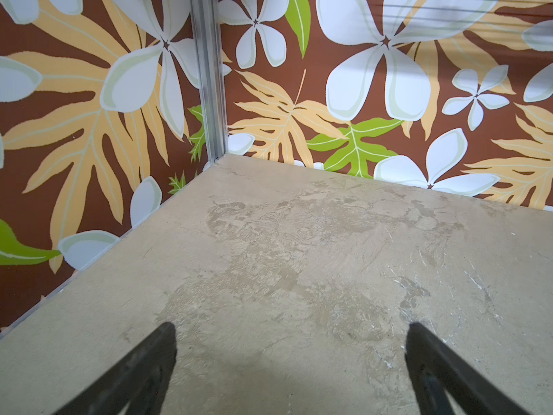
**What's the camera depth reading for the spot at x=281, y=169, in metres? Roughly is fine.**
approx. 0.48 meters

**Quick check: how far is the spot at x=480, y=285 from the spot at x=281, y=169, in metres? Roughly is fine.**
approx. 0.35 meters

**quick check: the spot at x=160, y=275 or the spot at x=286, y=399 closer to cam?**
the spot at x=286, y=399

